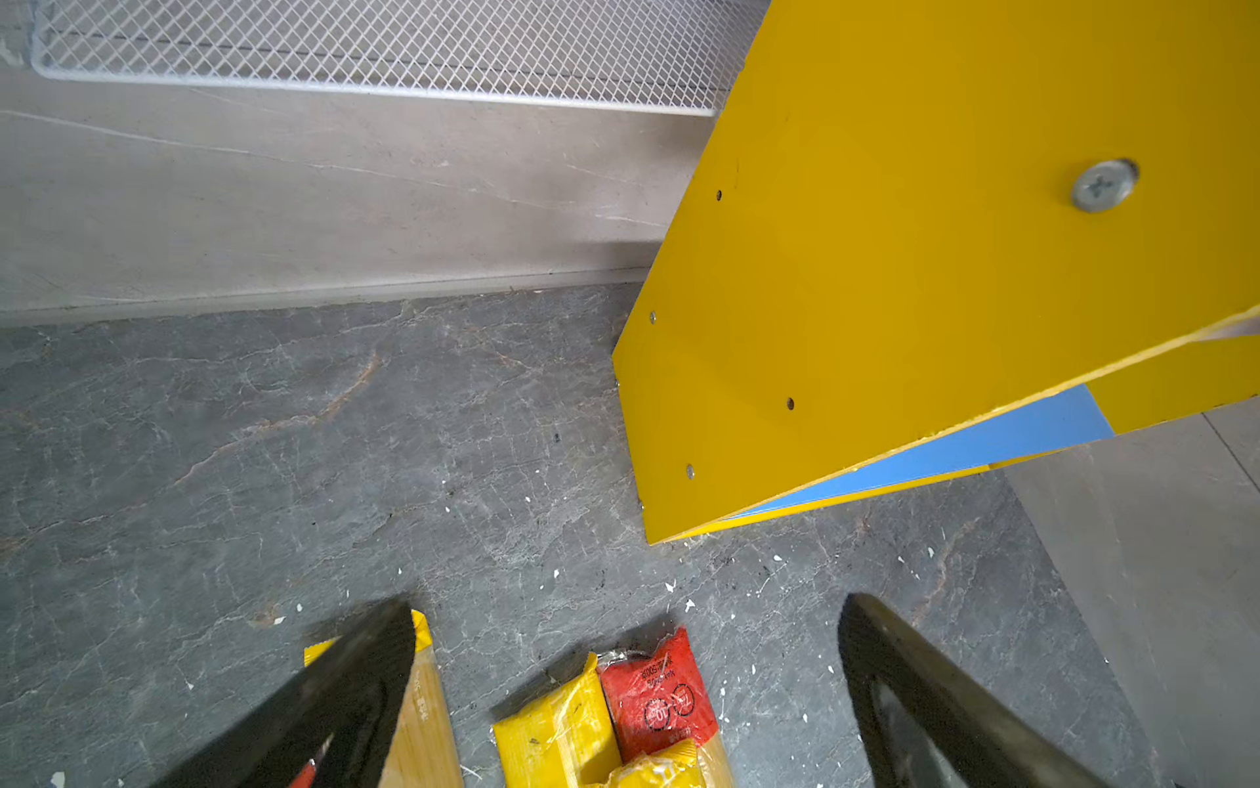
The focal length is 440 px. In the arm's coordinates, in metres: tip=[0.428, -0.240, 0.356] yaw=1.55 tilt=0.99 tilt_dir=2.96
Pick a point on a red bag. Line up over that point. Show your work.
Red bag: pixel (653, 691)
Going straight down, the gripper lands at: (529, 632)
Offset right in the image ≈ 0.103 m
Offset up in the image ≈ -0.041 m
Image right, in the arm's axes = (cos(yaw), sin(yaw)) = (cos(1.55), sin(1.55)) = (0.021, 1.000)
Image up, in the arm's axes = (-sin(yaw), cos(yaw)) = (-1.000, 0.021)
Move = offset right * image right + offset up * image up = 0.103 * (0.021, 1.000) + (-0.041) * (-1.000, 0.021) = (0.043, 0.102) m
Target = tip + move = (0.428, -0.240) + (0.043, 0.102) = (0.471, -0.138) m
Length of the move = sqrt(0.043^2 + 0.102^2) = 0.111 m
Lined up already (within 0.02 m)? 0.111 >= 0.02, so no
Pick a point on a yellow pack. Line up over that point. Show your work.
Yellow pack: pixel (558, 743)
Going straight down, the gripper lands at: (529, 632)
Offset right in the image ≈ 0.026 m
Offset up in the image ≈ -0.069 m
Image right, in the arm's axes = (cos(yaw), sin(yaw)) = (cos(1.55), sin(1.55)) = (0.021, 1.000)
Image up, in the arm's axes = (-sin(yaw), cos(yaw)) = (-1.000, 0.021)
Move = offset right * image right + offset up * image up = 0.026 * (0.021, 1.000) + (-0.069) * (-1.000, 0.021) = (0.070, 0.025) m
Target = tip + move = (0.428, -0.240) + (0.070, 0.025) = (0.498, -0.215) m
Length of the move = sqrt(0.070^2 + 0.025^2) = 0.074 m
Lined up already (within 0.02 m)? 0.074 >= 0.02, so no
